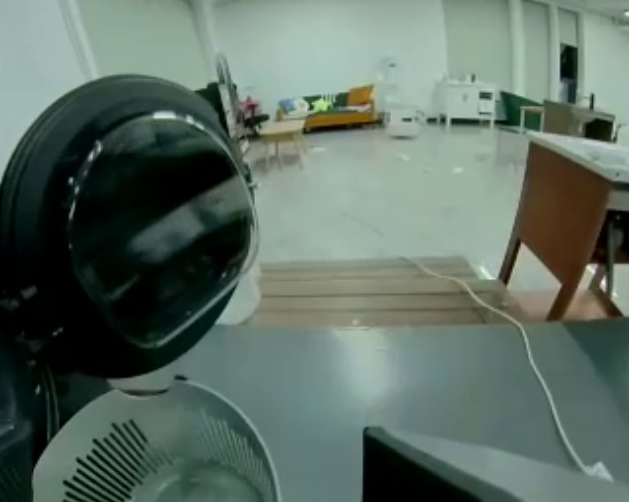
Operator: From this vantage point, how far off is the spot at 310,97 in feet? Answer in JSON.
Robot: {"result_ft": 16.7}
Operator: What's the depth to the spot at 271,249 in feet? Answer in JSON.
Robot: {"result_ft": 6.0}
Operator: What's the 3D distance the spot at 259,312 to the spot at 310,97 in feet? Answer in JSON.
Robot: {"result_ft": 16.3}
Operator: Checking: how far is the spot at 294,62 from my camera right now in feet? Answer in JSON.
Robot: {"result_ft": 15.7}
Operator: Distance of the spot at 308,434 from the lens in feet? Answer in JSON.
Robot: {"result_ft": 1.8}
Operator: How far back from the lens is the spot at 308,93 in feet? Answer in JSON.
Robot: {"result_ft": 16.6}
